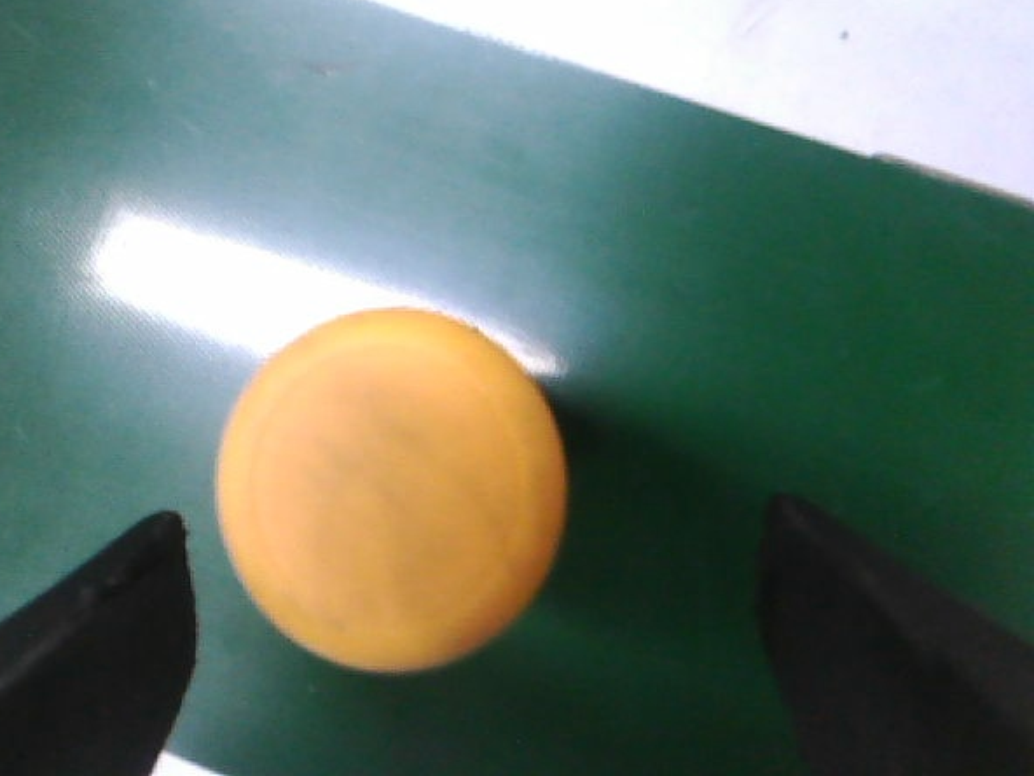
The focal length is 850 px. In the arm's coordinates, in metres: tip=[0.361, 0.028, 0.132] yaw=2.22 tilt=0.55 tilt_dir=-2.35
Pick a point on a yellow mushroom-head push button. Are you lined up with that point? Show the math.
Yellow mushroom-head push button: pixel (390, 488)
Going straight down, the gripper lands at: (486, 571)
Offset right in the picture ≈ -0.011 m
Offset up in the picture ≈ 0.011 m
Picture right, in the arm's axes = (cos(yaw), sin(yaw)) = (cos(2.22), sin(2.22)) = (-0.605, 0.797)
Picture up, in the arm's axes = (-sin(yaw), cos(yaw)) = (-0.797, -0.605)
Move = offset right × picture right + offset up × picture up = -0.011 × (-0.605, 0.797) + 0.011 × (-0.797, -0.605) = (-0.002, -0.015) m
New position = tip + move = (0.361, 0.028) + (-0.002, -0.015) = (0.359, 0.013) m
Distance to move = √((-0.002)² + (-0.015)²) = 0.015 m
Lined up (within 0.02 m)? 0.015 < 0.02, so yes
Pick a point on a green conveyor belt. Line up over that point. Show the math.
Green conveyor belt: pixel (739, 339)
Going straight down, the gripper lands at: (486, 571)
Offset right in the picture ≈ 0.046 m
Offset up in the picture ≈ 0.037 m
Picture right, in the arm's axes = (cos(yaw), sin(yaw)) = (cos(2.22), sin(2.22)) = (-0.605, 0.797)
Picture up, in the arm's axes = (-sin(yaw), cos(yaw)) = (-0.797, -0.605)
Move = offset right × picture right + offset up × picture up = 0.046 × (-0.605, 0.797) + 0.037 × (-0.797, -0.605) = (-0.057, 0.014) m
New position = tip + move = (0.361, 0.028) + (-0.057, 0.014) = (0.304, 0.042) m
Distance to move = √((-0.057)² + 0.014²) = 0.059 m
Already lined up (within 0.02 m)? 0.059 ≥ 0.02, so no
